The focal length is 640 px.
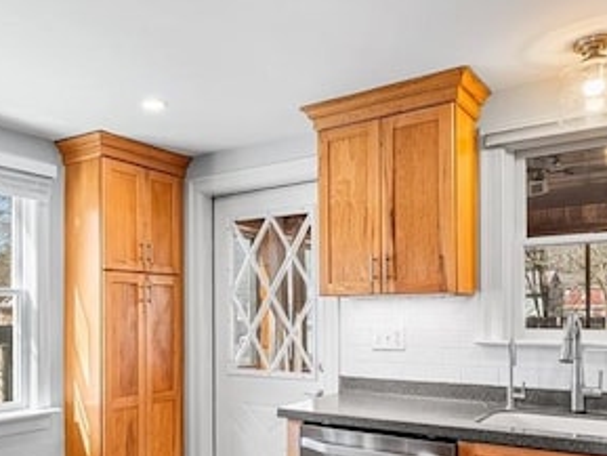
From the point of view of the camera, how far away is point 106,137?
11.2 feet

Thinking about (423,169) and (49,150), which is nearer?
(423,169)

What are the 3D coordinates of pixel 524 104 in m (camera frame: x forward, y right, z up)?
(3.01, 0.93, 0.51)

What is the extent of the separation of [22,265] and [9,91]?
1029 millimetres

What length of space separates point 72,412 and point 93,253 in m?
0.90

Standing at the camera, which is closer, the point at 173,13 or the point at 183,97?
the point at 173,13

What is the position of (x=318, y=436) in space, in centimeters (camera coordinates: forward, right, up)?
(257, 6, -85)

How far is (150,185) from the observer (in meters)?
3.73

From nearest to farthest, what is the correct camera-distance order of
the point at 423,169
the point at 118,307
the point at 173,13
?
the point at 173,13 → the point at 423,169 → the point at 118,307

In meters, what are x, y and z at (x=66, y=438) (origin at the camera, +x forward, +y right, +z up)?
(3.36, -1.34, -1.18)

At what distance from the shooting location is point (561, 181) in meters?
3.00

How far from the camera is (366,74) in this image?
279cm

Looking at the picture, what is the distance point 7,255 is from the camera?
3307 millimetres

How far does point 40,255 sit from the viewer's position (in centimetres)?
339

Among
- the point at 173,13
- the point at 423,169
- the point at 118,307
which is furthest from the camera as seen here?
the point at 118,307

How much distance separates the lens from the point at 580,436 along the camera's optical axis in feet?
7.11

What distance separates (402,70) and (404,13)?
496 mm

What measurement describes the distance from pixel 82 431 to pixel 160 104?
178 cm

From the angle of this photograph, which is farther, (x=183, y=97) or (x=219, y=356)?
(x=219, y=356)

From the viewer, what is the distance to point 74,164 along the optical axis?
352cm

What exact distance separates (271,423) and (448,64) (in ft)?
7.05

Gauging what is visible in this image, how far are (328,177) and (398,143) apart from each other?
35 cm

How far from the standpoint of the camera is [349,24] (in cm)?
233
